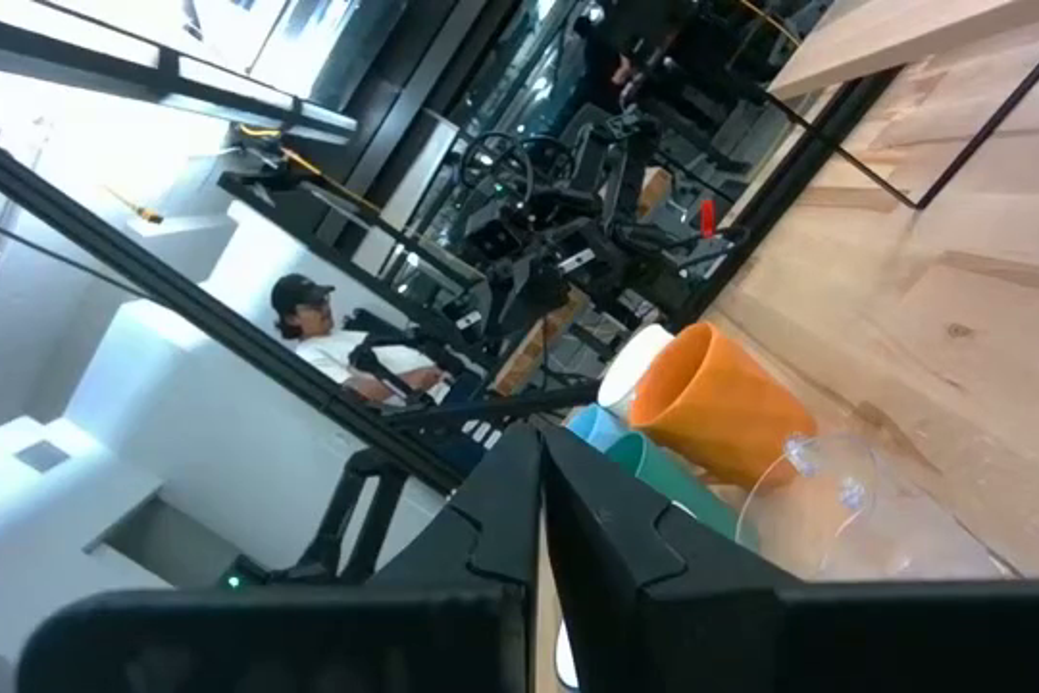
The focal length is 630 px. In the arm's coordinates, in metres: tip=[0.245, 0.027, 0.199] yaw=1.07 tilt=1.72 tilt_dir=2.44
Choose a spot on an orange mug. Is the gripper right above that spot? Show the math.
Orange mug: pixel (716, 412)
Spot straight below the gripper: below the image
Error right in the image ≈ 0.031 m
Error up in the image ≈ 0.279 m
Image right, in the arm's axes = (cos(yaw), sin(yaw)) = (cos(1.07), sin(1.07)) = (0.480, 0.877)
Image up, in the arm's axes = (-sin(yaw), cos(yaw)) = (-0.877, 0.480)
Move = error right × image right + error up × image up = 0.031 × (0.480, 0.877) + 0.279 × (-0.877, 0.480) = (-0.230, 0.161) m
Target = tip + move = (0.245, 0.027) + (-0.230, 0.161) = (0.015, 0.188) m
Length of the move = √((-0.230)² + 0.161²) = 0.281 m
Lined up (within 0.02 m)? 0.281 ≥ 0.02, so no
